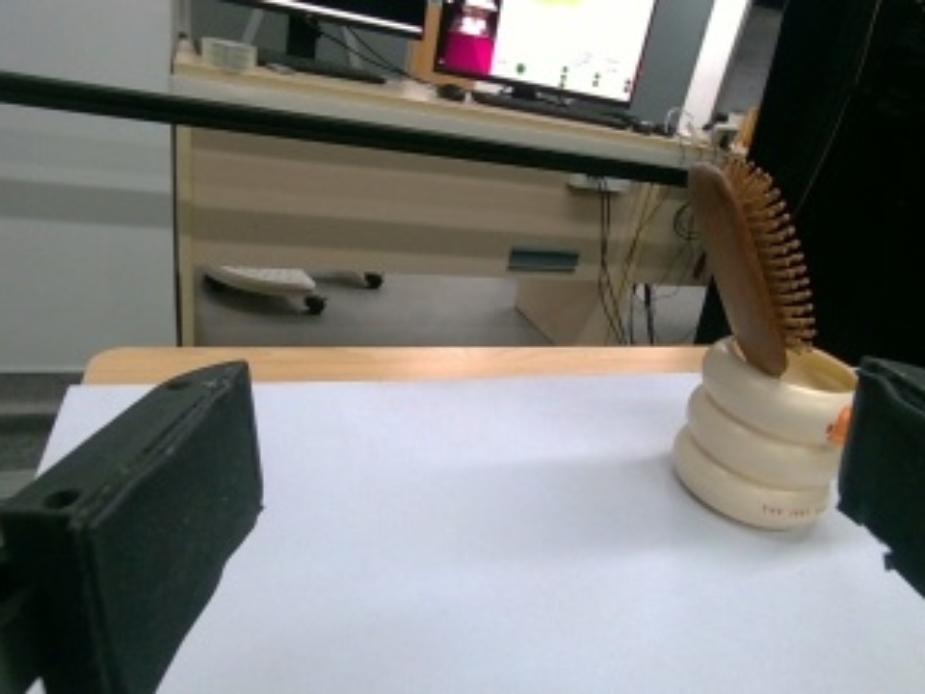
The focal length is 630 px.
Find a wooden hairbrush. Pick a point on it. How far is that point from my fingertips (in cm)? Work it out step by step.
Where the fingertips would meet: pixel (534, 388), depth: about 11.4 cm
Wooden hairbrush: pixel (741, 215), depth: about 32.1 cm
Ahead = object depth - fingertip depth = 32.1 - 11.4 = 20.7 cm
Right of the fingertips: about 12.4 cm
Down from the fingertips: about -7.5 cm
Total distance = sqrt(ahead^2 + right^2 + down^2) = sqrt(20.7^2 + 12.4^2 + (-7.5)^2) = 25.3 cm
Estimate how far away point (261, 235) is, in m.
1.441
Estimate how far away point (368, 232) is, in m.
1.526
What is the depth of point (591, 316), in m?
1.959
